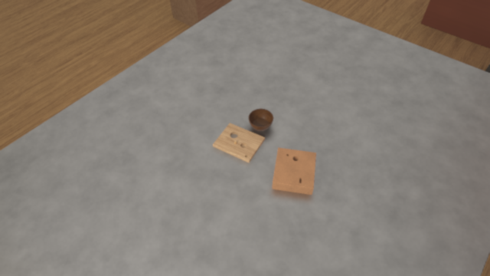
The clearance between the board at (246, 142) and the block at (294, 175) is 5.2 cm.
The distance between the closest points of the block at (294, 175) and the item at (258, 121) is 7.7 cm.
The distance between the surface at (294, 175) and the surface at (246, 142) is 16.6 cm.
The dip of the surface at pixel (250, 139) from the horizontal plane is 0 degrees.
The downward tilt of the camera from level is 51 degrees.
